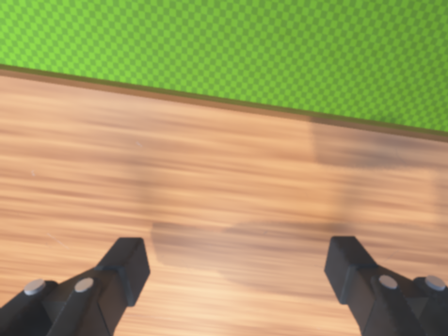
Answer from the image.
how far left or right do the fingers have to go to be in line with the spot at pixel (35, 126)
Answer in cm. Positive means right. -8.0
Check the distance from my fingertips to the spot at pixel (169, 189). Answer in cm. 4.2
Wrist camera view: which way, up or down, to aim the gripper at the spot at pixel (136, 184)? up
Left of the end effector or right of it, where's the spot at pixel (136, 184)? left
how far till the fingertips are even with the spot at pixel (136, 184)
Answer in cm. 1.3
